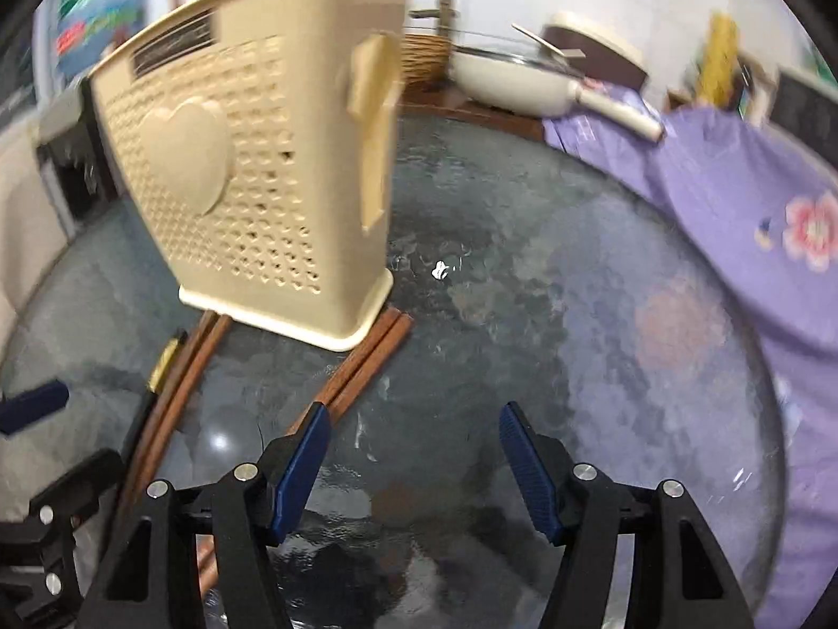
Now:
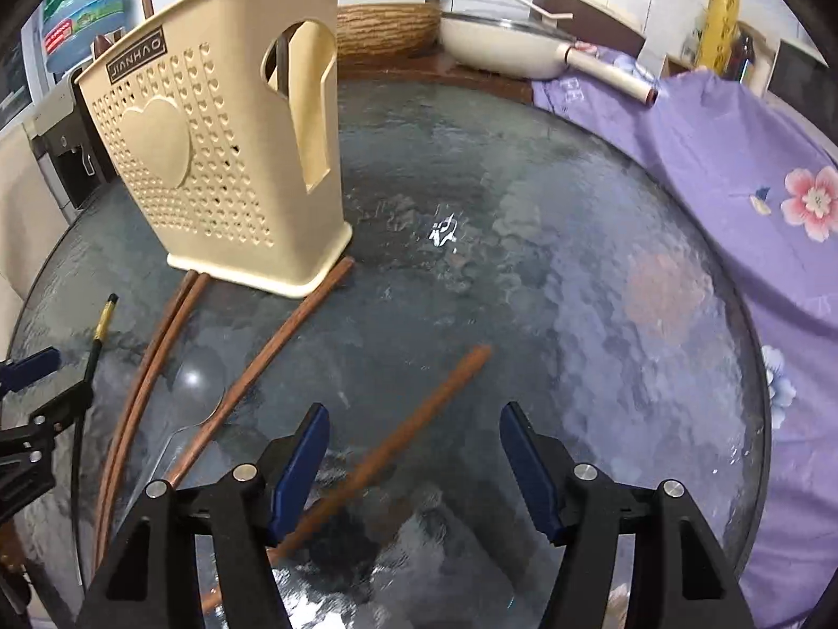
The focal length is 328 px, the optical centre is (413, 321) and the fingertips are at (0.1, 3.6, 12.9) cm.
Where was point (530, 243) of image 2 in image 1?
[546, 284]
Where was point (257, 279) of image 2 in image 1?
[291, 328]
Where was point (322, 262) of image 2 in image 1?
[365, 312]
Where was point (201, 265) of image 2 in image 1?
[222, 306]
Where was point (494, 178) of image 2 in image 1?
[506, 219]
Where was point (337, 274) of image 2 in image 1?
[384, 327]
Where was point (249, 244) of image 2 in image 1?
[288, 288]
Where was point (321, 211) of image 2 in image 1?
[368, 257]
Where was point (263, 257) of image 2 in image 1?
[302, 304]
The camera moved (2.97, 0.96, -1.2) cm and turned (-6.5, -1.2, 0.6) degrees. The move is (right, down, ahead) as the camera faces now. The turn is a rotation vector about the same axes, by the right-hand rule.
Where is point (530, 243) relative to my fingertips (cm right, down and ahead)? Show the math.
Same point in image 1: (546, 284)
Lens distortion: too large to triangulate
Depth ≈ 20.3 cm
Right of the camera ≈ 7.7 cm
Down from the camera ≈ -5.2 cm
Offset = (right, down, depth) - fingertips = (7.7, -5.2, 20.3) - (0.1, 3.6, 12.9) = (7.6, -8.8, 7.4) cm
Between the fingers? no
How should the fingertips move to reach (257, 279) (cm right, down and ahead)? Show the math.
Same point in image 1: (291, 328)
Lens distortion: too large to triangulate
Depth ≈ 16.9 cm
Right of the camera ≈ -8.8 cm
Down from the camera ≈ -2.4 cm
Offset = (right, down, depth) - fingertips = (-8.8, -2.4, 16.9) - (0.1, 3.6, 12.9) = (-8.9, -6.0, 4.0) cm
Between the fingers? no
